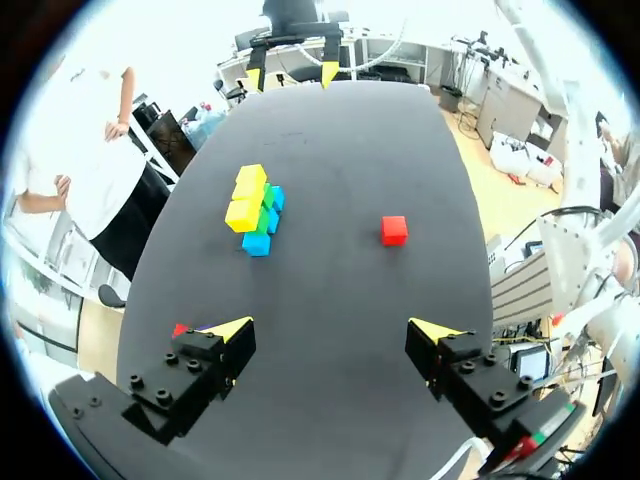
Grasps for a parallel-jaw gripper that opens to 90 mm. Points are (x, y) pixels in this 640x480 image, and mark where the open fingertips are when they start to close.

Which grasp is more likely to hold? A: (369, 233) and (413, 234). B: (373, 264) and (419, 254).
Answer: A

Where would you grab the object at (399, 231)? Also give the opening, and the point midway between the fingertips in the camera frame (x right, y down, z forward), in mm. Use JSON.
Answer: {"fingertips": [[373, 234], [410, 234]], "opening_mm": 54, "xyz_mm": [88, -14, 288]}

